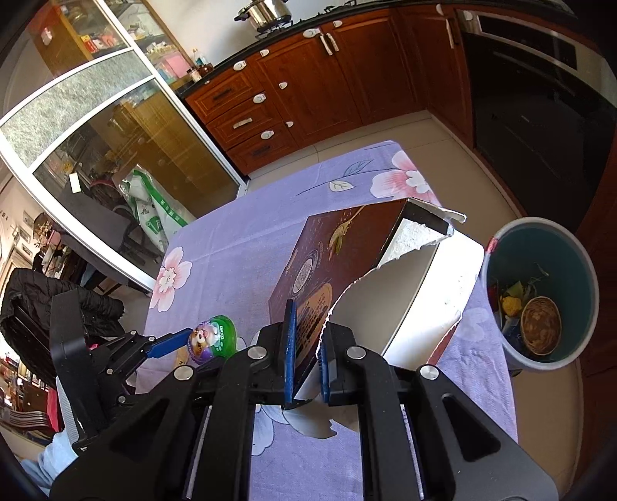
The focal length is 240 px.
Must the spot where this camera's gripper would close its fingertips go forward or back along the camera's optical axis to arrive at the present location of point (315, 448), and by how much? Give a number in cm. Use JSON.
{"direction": "forward", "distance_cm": 5.3}

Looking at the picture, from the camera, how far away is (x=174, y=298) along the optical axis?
1.373ft

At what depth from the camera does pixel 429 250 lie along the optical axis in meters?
0.09

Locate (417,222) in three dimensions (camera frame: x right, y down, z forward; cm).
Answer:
(4.6, -1.1, 8.9)

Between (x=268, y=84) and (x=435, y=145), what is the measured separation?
92.3cm

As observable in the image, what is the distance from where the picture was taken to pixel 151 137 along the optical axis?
0.84 metres

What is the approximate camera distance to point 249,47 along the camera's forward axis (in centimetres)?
85.0

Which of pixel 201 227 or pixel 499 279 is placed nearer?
pixel 499 279

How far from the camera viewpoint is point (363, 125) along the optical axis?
1.23m

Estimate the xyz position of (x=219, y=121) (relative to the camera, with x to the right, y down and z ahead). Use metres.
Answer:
(-0.492, -0.733, 1.163)

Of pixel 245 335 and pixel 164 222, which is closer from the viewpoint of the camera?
pixel 245 335

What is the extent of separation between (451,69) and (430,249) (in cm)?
102.8

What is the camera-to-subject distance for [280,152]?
1368mm

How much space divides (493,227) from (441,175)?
350mm

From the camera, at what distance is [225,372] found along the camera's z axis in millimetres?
65

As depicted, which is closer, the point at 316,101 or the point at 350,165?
the point at 350,165

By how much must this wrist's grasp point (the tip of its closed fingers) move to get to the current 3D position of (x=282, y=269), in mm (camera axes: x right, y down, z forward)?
(-34, -7, 211)

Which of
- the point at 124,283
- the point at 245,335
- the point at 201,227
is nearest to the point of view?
the point at 245,335

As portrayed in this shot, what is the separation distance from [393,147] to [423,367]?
1.374 ft

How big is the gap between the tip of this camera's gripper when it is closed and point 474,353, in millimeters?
184

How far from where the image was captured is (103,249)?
0.53m

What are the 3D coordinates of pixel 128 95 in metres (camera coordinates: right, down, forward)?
(-0.819, -0.709, 0.689)

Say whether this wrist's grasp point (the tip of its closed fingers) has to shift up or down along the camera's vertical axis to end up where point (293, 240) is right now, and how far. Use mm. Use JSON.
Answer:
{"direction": "up", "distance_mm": 48}

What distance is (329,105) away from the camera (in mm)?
1131

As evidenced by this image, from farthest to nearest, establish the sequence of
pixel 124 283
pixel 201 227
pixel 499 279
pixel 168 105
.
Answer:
pixel 124 283, pixel 168 105, pixel 201 227, pixel 499 279

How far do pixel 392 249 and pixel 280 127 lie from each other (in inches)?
53.23

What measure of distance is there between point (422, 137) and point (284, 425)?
1.36m
